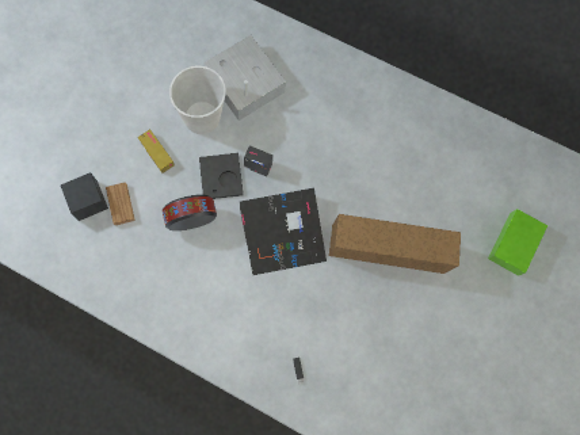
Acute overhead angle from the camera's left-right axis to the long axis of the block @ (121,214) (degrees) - 74°
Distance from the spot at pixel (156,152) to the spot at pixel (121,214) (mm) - 120mm
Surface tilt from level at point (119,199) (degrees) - 1°
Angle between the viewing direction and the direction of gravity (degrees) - 14°
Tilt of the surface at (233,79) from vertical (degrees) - 90°
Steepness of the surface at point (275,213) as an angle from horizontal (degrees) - 21°
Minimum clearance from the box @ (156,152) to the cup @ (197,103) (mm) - 53mm
